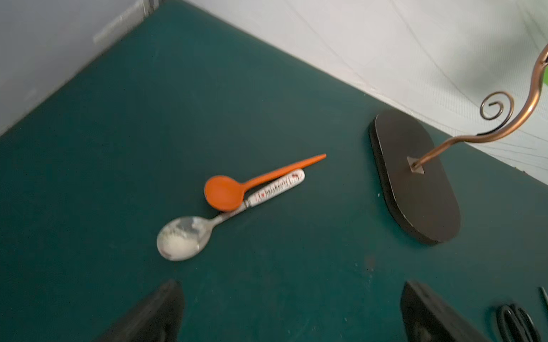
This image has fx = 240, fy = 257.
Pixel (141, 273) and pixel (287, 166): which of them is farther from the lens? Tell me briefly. The more distant is pixel (287, 166).
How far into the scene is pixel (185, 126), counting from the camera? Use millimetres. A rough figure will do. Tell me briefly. About 311 millimeters.
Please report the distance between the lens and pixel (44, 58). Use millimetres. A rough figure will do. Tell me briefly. It's roughly 319 millimeters from the lens.
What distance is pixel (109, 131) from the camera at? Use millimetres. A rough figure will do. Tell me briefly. Estimated at 285 millimeters.
